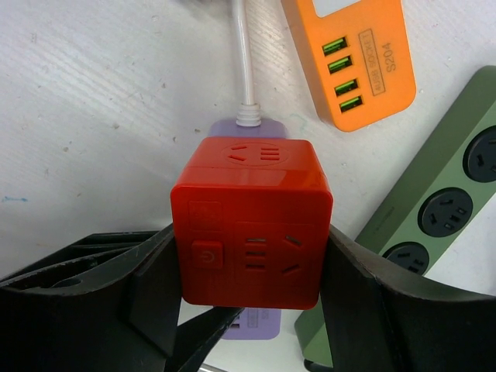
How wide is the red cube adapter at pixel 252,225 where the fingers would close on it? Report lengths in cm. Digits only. 5.8
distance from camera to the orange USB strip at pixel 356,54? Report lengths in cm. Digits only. 15.4
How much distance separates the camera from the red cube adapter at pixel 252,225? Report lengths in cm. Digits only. 11.3
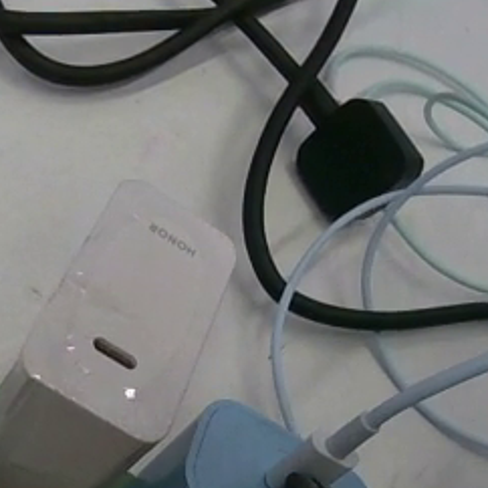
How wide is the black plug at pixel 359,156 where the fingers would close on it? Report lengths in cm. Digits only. 3.8
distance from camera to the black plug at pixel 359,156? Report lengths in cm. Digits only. 27.4
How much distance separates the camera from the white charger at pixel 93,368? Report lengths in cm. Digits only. 13.5
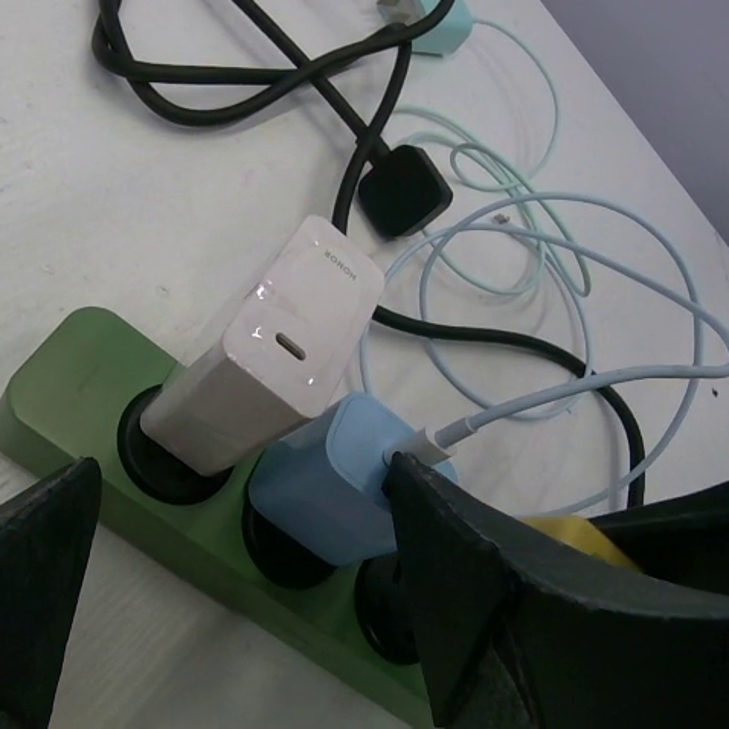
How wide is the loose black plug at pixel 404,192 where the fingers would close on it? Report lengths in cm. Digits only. 3.8
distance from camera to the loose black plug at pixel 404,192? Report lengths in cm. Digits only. 27.5
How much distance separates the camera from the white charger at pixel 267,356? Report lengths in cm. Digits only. 13.0
